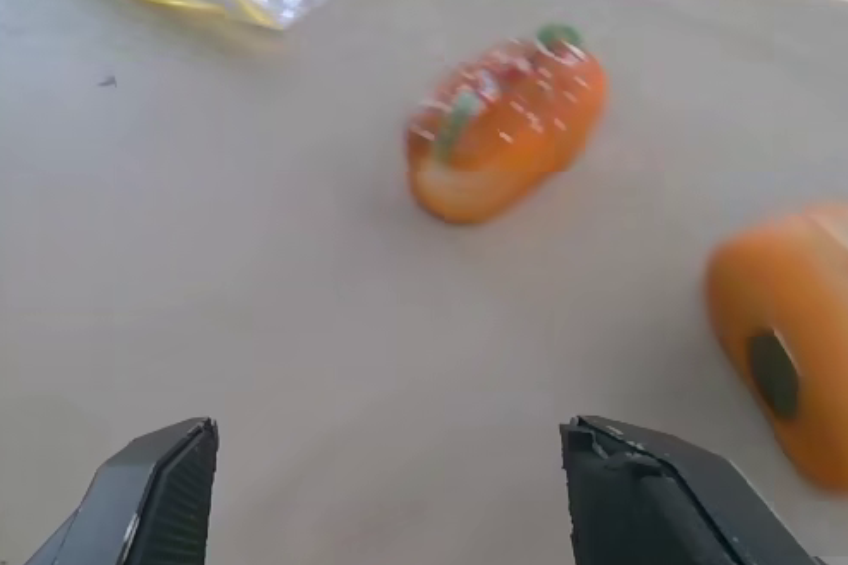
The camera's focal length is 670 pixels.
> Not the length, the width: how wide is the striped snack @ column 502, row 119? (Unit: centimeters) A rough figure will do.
Approximately 4cm.
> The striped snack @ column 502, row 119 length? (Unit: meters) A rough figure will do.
around 0.07m
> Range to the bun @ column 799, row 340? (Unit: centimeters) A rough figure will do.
Its depth is about 15cm.
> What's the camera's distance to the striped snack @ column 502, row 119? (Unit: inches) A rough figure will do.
The depth is 8in.
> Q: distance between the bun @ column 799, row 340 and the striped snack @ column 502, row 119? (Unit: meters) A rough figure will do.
It's about 0.10m.
